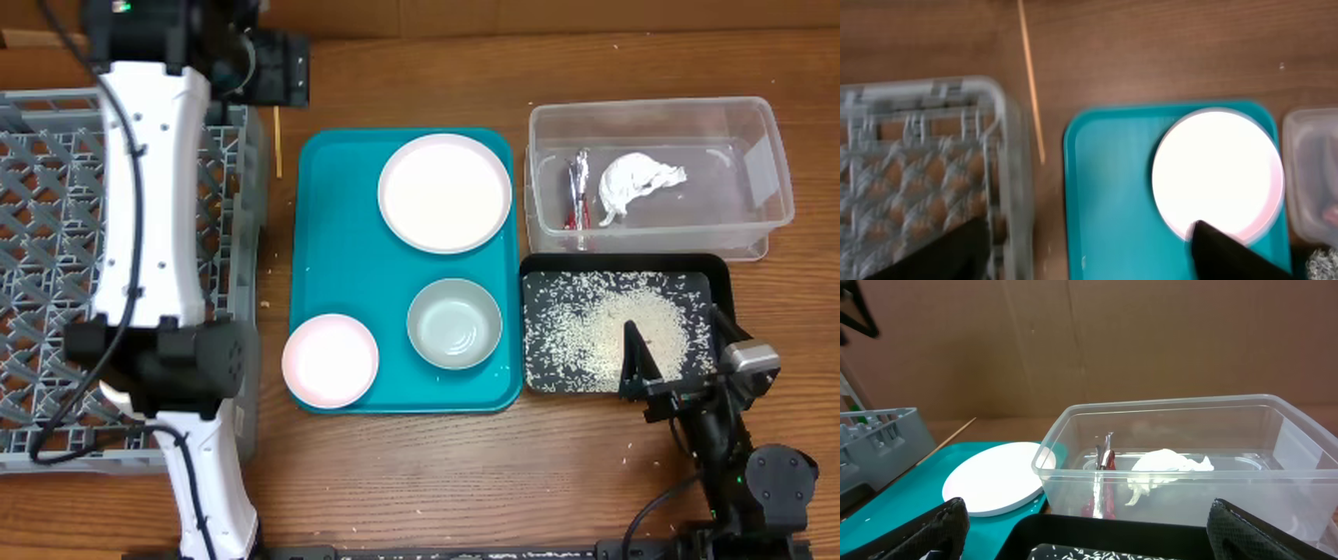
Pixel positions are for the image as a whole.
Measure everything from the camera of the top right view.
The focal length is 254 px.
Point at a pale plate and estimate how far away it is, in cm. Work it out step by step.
Position in the image: (1220, 175)
Edges: (1152, 170), (1283, 181)
Size in pixels = sqrt((1283 - 1152)^2 + (181 - 170)^2) = 131 px
True size ≈ 18.6 cm
Depth = focal length * true size / size in pixels = 254 * 18.6 / 131 = 36.1 cm
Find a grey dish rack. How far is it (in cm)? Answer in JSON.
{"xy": [925, 171], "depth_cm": 33.2}
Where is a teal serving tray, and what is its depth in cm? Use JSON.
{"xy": [1111, 203], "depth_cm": 35.0}
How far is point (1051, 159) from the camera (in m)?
0.352
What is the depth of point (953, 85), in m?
0.263
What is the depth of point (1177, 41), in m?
0.374
